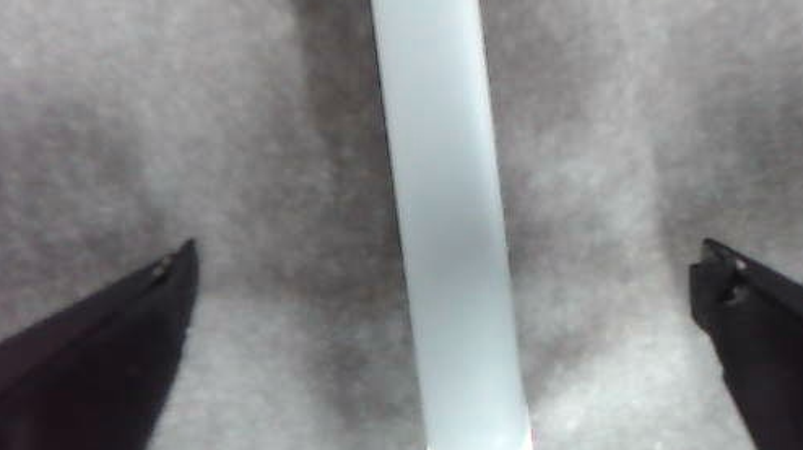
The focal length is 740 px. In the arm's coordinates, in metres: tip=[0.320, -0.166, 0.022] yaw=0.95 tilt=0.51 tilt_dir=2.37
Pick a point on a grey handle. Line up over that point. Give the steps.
Grey handle: pixel (429, 134)
Spot straight below the gripper: (449, 267)
Offset right in the picture ~ -0.004 m
Offset up in the picture ~ 0.023 m
Picture right, in the arm's axes = (cos(yaw), sin(yaw)) = (cos(0.95), sin(0.95)) = (0.582, 0.813)
Picture up, in the arm's axes = (-sin(yaw), cos(yaw)) = (-0.813, 0.582)
Move = offset right * picture right + offset up * picture up = -0.004 * (0.582, 0.813) + 0.023 * (-0.813, 0.582) = (-0.021, 0.010) m
Goal = tip + move = (0.320, -0.166) + (-0.021, 0.010) = (0.299, -0.156) m
Length of the move = sqrt((-0.021)**2 + 0.010**2) = 0.023 m
Lined up to begin with (within 0.02 m)? 0.023 >= 0.02, so no
